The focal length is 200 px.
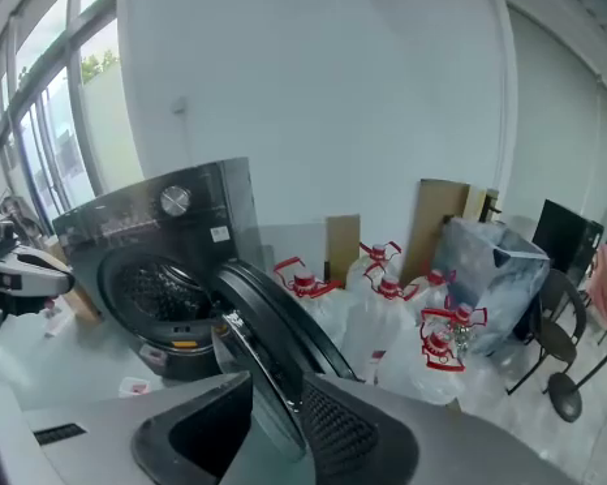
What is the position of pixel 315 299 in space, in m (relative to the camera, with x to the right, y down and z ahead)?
(0.038, 0.165, 0.562)

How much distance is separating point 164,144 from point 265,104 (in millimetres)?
653

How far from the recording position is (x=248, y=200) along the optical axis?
68.6cm

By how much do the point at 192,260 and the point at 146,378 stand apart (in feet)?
2.791

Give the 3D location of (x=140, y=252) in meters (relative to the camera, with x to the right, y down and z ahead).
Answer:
(-0.418, 0.012, 0.408)

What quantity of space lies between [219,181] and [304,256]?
76.4cm

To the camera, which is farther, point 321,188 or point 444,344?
point 321,188

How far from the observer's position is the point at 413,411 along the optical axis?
0.060m

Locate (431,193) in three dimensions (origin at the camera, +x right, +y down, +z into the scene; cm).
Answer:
(79.2, -31.6, 113.9)

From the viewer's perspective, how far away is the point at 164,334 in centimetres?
58.7

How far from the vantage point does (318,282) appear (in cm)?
58.2

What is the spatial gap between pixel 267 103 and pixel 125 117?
1.203 meters

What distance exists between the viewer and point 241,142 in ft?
3.398

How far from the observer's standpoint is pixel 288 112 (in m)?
0.976

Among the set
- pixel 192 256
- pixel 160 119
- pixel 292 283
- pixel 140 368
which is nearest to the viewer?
pixel 192 256

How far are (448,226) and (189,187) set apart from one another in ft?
4.636

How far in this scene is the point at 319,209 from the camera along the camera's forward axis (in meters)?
1.210

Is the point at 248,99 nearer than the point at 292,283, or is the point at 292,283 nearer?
the point at 292,283

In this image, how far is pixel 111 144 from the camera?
1.143 m

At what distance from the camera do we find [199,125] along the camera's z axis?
0.980 m

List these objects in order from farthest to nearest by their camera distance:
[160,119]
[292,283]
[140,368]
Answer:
[160,119] → [140,368] → [292,283]

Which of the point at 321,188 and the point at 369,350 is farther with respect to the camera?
the point at 321,188

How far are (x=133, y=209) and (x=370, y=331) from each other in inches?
33.44
